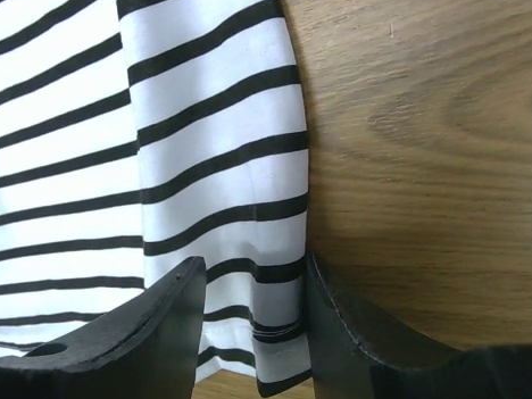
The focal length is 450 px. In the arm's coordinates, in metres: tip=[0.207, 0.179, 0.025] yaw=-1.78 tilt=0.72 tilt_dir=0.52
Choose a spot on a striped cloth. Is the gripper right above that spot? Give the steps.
Striped cloth: at (104, 115)
Where the gripper would land: (253, 267)
Error right in the picture ≈ -0.055 m
Error up in the picture ≈ 0.048 m
Picture right, in the arm's axes = (cos(yaw), sin(yaw)) = (cos(-1.78), sin(-1.78)) = (-0.208, -0.978)
Picture up, in the arm's axes = (-sin(yaw), cos(yaw)) = (0.978, -0.208)
Move = error right · picture right + error up · picture up = -0.055 · (-0.208, -0.978) + 0.048 · (0.978, -0.208) = (0.058, 0.044) m
New position = tip + move = (0.207, 0.179) + (0.058, 0.044) = (0.265, 0.223) m
Distance to move = √(0.058² + 0.044²) = 0.073 m
Lined up (within 0.02 m)? 0.073 ≥ 0.02, so no
